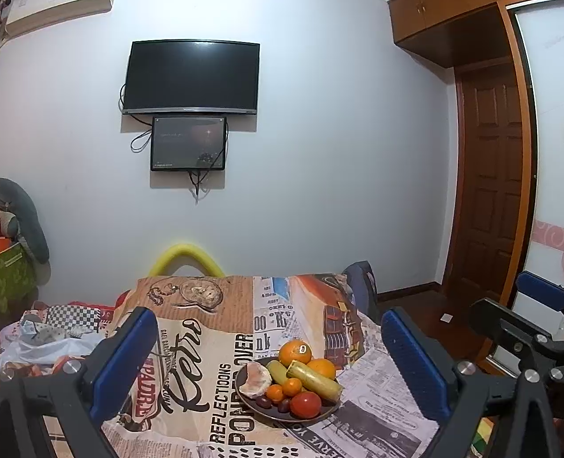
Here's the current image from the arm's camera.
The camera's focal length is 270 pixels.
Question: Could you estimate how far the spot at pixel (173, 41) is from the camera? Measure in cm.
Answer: Its depth is about 114.5 centimetres.

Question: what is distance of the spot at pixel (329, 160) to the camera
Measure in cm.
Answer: The camera is 165.2 centimetres from the spot at pixel (329, 160).

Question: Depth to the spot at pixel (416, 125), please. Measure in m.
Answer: That's 1.827 metres.

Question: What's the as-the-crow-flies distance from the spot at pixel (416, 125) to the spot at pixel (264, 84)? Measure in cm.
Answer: ~121.8 centimetres

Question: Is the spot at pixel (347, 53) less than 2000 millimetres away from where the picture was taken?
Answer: Yes.

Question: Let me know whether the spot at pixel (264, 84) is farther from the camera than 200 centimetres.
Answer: No.

